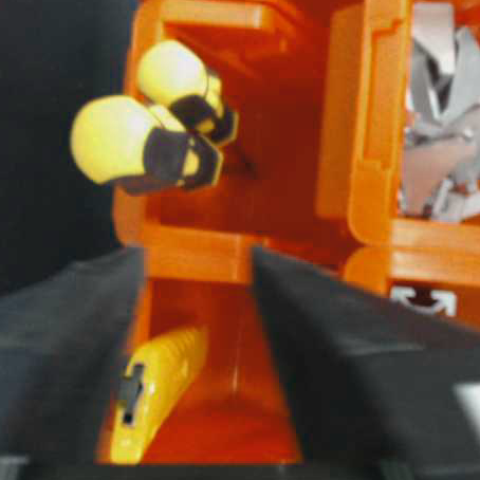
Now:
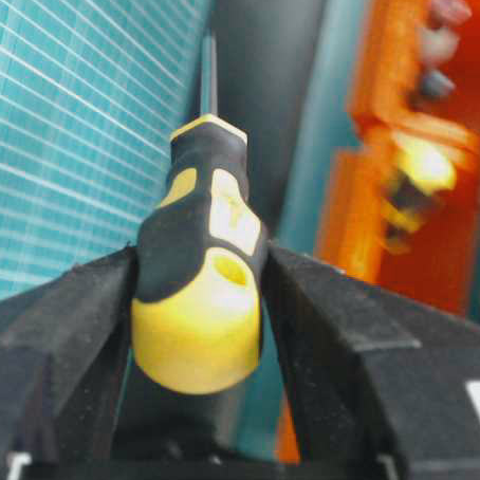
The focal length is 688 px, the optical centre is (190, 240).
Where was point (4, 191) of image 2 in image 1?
out of view
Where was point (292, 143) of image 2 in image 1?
hidden
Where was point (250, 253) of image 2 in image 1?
moved
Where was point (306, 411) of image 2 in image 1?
on the gripper
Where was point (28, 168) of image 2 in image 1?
out of view
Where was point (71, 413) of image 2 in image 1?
on the gripper
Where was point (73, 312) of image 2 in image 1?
on the gripper
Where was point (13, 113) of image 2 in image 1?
out of view
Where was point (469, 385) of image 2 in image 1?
on the gripper
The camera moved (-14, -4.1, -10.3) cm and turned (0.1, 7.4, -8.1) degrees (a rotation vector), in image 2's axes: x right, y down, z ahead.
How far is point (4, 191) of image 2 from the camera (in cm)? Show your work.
In image 1: out of view, so can't triangulate
Depth ≈ 34.2 cm
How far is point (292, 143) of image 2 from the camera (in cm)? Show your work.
In image 1: hidden, so can't triangulate
Depth ≈ 64.4 cm
